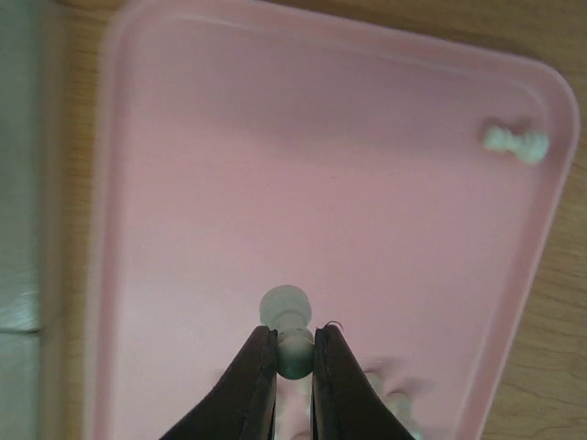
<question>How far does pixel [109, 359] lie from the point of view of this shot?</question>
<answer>Approx. 7.4 inches</answer>
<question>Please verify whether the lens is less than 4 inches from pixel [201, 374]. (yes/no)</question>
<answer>No</answer>
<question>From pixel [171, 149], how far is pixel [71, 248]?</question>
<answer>Approx. 2.9 inches</answer>
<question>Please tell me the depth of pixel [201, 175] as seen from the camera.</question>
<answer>Approx. 6.8 inches</answer>
